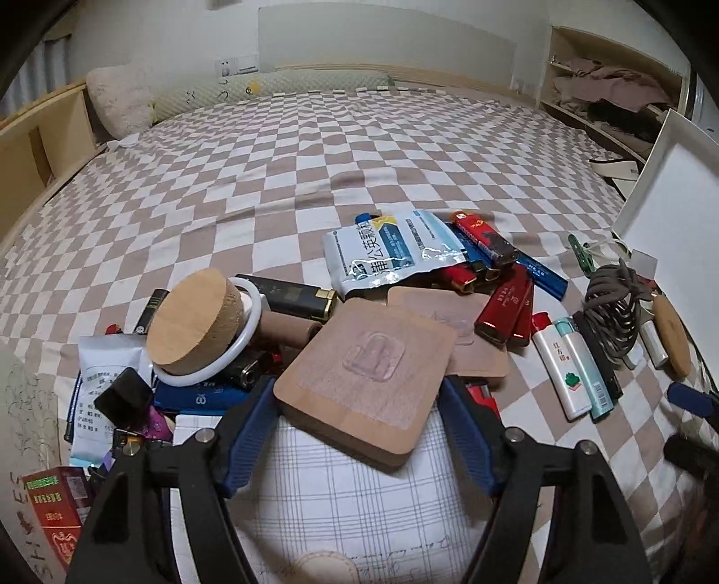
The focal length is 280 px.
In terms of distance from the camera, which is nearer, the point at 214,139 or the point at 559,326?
the point at 559,326

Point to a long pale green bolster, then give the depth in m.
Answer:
(269, 87), 0.688 m

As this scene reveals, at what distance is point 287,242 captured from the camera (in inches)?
8.86

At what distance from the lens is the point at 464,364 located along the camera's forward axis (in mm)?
142

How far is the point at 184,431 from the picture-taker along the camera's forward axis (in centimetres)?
10.9

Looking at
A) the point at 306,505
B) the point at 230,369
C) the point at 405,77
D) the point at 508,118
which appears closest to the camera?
the point at 306,505

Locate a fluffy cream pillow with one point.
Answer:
(121, 103)

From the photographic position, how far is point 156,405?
11.5 centimetres

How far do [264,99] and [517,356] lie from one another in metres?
0.956

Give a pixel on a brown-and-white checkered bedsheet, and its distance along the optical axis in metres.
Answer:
[314, 148], 0.358 metres

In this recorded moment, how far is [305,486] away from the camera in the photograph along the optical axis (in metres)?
0.096

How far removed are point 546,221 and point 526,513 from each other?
1.110 ft

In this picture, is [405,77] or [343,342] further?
[405,77]

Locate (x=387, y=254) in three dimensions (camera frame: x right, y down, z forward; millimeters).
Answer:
(22, -37, 189)

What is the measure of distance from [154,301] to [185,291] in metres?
0.065

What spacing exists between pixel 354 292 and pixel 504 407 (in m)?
0.120

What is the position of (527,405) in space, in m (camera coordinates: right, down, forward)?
(0.103, 0.059, 0.136)

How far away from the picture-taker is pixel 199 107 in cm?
64.5

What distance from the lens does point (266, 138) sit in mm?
406

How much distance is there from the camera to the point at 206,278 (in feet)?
0.468
